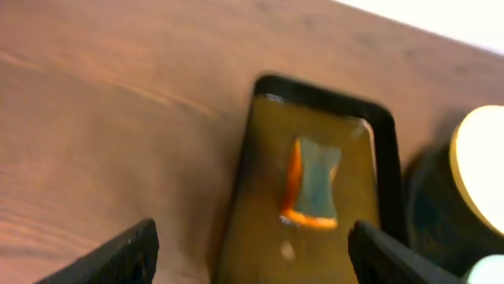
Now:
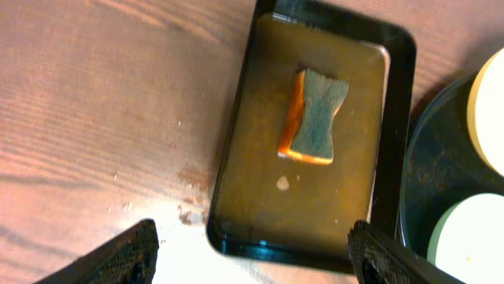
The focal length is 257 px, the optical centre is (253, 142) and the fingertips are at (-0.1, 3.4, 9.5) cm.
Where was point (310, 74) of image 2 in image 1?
[305, 141]
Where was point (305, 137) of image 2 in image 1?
[306, 199]
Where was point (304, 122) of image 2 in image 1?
[304, 184]
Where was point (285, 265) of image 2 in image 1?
out of view
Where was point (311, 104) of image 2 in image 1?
[309, 168]
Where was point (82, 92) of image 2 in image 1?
[88, 160]
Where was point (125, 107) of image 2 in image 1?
[129, 175]
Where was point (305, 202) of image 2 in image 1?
[313, 271]
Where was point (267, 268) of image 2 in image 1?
out of view
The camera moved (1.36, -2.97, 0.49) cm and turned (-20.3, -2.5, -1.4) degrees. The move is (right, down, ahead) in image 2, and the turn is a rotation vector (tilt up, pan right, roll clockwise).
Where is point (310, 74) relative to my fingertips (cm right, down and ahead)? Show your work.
Same point in image 1: (305, 141)
Lens distortion: small
Corrected for the turn = (305, 141) rotated by (20.3, 2.5, 1.4) degrees = (322, 47)
Parallax in y = 47 − 74 = -27 px
Pixels from centre = 47 − 142 = -95 px
Depth = (focal length × move down − pixels from centre × move ahead) ÷ parallax = (257 × (-2.97) − (-95) × 0.49) ÷ (-27) = (-763.29 − (-46.55)) ÷ (-27) = -716.74 ÷ (-27) = 26.5 cm
Right of the camera = (x − centre x) × depth ÷ focal length = (310 − 253) × 26.5 ÷ 257 = 5.9 cm
Down from the camera = (y − centre y) × depth ÷ focal length = (74 − 142) × 26.5 ÷ 257 = -7.0 cm
Offset = (right, down, depth) − fingertips = (5.9, -7.0, 26.5) − (-0.1, 3.4, 9.5) = (6.0, -10.4, 17.0) cm
Between the fingers? no
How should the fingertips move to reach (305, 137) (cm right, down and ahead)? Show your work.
Same point in image 1: (306, 199)
Lens distortion: small
Corrected for the turn = (306, 199) rotated by (20.3, 2.5, 1.4) degrees = (317, 108)
Parallax in y = 108 − 137 = -29 px
Pixels from centre = 108 − 142 = -34 px
Depth = (focal length × move down − pixels from centre × move ahead) ÷ parallax = (257 × (-2.97) − (-34) × 0.49) ÷ (-29) = (-763.29 − (-16.66)) ÷ (-29) = -746.63 ÷ (-29) = 25.7 cm
Right of the camera = (x − centre x) × depth ÷ focal length = (305 − 253) × 25.7 ÷ 257 = 5.2 cm
Down from the camera = (y − centre y) × depth ÷ focal length = (137 − 142) × 25.7 ÷ 257 = -0.5 cm
Offset = (right, down, depth) − fingertips = (5.2, -0.5, 25.7) − (-0.1, 3.4, 9.5) = (5.3, -3.9, 16.2) cm
Between the fingers? no
